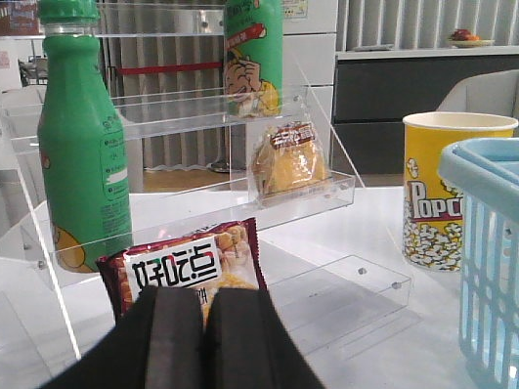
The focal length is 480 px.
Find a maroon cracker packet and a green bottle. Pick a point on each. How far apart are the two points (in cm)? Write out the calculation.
Maroon cracker packet: pixel (188, 268), depth ≈ 37.5 cm
Green bottle: pixel (82, 156), depth ≈ 35.8 cm
Gap in the image plane ≈ 11.6 cm
Depth gap = 37.5 − 35.8 = 1.7 cm
Straight-line distance = √(gap in the image plane² + depth gap²) = √(11.6² + 1.7²) = 11.7 cm
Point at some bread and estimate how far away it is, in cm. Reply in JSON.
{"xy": [289, 162], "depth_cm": 50.2}
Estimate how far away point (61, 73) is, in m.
0.350
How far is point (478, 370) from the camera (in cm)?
38.8
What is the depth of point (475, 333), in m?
0.387
